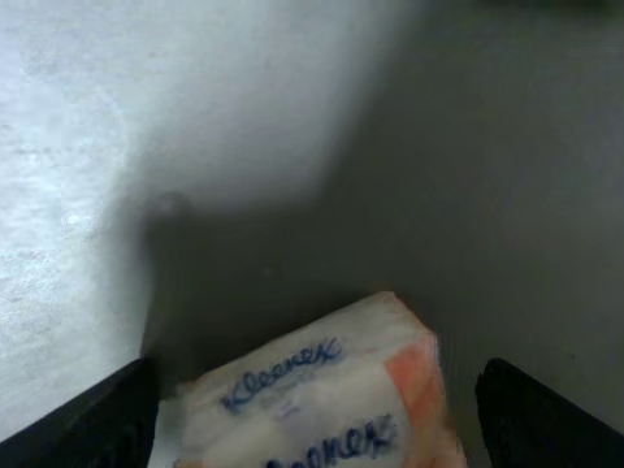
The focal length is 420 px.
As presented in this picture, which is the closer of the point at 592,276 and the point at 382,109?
the point at 382,109

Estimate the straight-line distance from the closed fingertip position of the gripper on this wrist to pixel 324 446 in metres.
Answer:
0.024

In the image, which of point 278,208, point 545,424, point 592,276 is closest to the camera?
point 545,424

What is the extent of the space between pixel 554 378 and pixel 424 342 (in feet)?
0.222

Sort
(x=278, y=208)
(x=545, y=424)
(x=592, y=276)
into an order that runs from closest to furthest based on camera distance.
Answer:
(x=545, y=424)
(x=278, y=208)
(x=592, y=276)

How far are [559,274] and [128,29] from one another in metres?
0.114

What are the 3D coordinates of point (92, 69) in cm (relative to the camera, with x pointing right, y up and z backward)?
(-3.8, 2.9, -7.3)

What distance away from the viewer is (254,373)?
85 mm

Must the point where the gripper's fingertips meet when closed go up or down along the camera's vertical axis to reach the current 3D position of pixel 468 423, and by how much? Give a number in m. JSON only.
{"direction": "down", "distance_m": 0.020}

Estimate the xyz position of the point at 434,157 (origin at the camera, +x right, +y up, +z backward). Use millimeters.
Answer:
(27, 17, -92)

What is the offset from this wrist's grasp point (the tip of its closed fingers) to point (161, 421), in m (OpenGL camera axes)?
(-0.035, -0.011, -0.004)

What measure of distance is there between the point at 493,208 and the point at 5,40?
0.333 feet

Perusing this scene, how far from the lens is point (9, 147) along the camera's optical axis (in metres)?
0.074

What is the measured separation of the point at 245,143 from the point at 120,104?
23 mm

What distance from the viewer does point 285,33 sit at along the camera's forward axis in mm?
77

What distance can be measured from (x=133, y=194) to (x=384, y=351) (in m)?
0.056

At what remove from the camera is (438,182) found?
94 millimetres

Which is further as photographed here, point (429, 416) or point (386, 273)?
point (386, 273)

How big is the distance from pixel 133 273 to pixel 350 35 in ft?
0.210

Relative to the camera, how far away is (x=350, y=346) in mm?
82

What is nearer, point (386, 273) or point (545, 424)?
point (545, 424)

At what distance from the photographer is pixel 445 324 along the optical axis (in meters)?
0.106

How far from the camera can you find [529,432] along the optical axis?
2.67 inches

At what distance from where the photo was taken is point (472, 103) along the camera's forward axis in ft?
0.293

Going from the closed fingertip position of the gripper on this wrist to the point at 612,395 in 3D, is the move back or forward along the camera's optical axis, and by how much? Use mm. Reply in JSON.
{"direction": "forward", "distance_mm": 34}

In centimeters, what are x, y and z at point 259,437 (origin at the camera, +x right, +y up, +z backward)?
(-0.9, -3.5, -7.2)

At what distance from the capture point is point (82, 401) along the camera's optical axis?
75 mm
